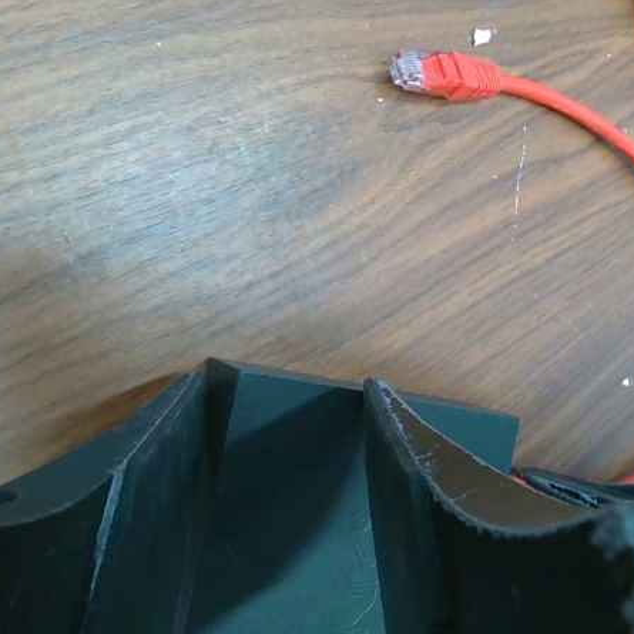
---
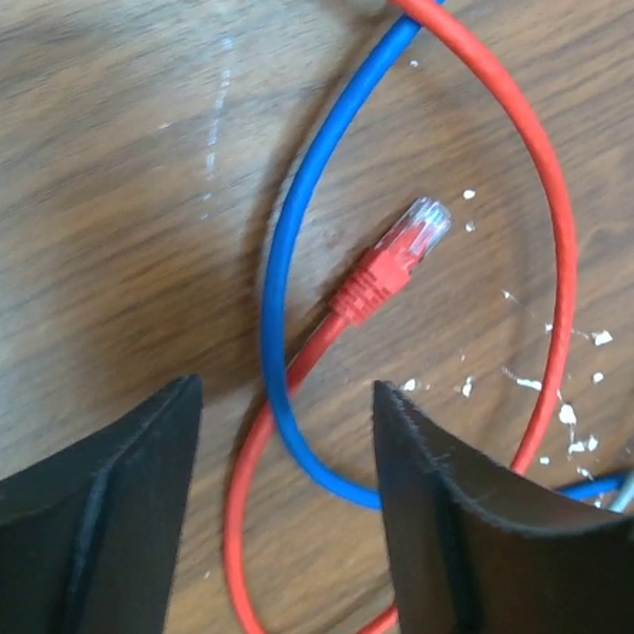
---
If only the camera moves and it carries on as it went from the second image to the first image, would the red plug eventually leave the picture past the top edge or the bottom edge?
the top edge
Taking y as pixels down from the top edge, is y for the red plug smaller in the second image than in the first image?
no
